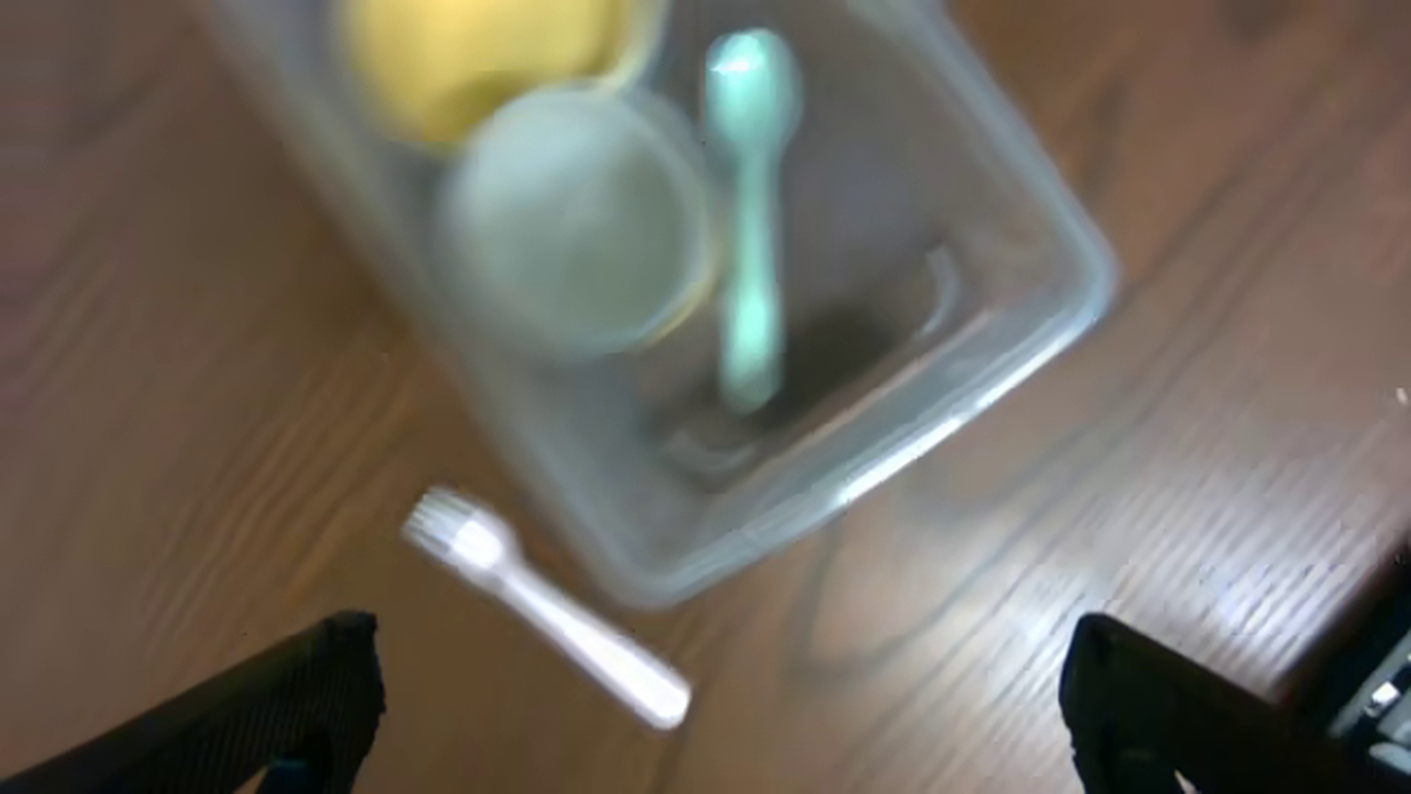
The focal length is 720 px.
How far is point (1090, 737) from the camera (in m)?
0.08
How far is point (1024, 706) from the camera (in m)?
0.31
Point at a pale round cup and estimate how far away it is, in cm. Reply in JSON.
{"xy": [578, 217], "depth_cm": 20.7}
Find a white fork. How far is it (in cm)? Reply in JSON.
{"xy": [541, 605], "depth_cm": 34.5}
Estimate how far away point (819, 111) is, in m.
0.31
